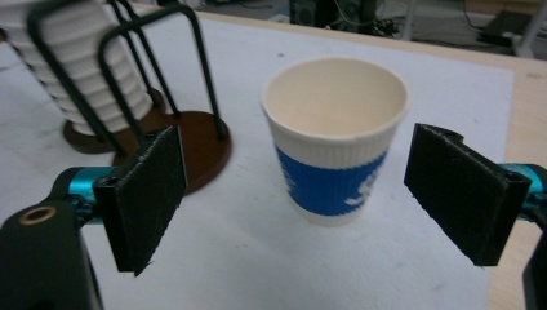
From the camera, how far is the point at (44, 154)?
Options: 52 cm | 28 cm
28 cm
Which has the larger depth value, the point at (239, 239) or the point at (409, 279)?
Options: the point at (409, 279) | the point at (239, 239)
the point at (239, 239)
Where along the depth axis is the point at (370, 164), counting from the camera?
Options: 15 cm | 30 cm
15 cm
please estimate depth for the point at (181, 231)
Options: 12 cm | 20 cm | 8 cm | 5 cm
20 cm
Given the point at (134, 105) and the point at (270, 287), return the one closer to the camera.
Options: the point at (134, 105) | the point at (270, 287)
the point at (270, 287)
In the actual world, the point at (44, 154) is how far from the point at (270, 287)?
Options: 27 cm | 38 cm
27 cm
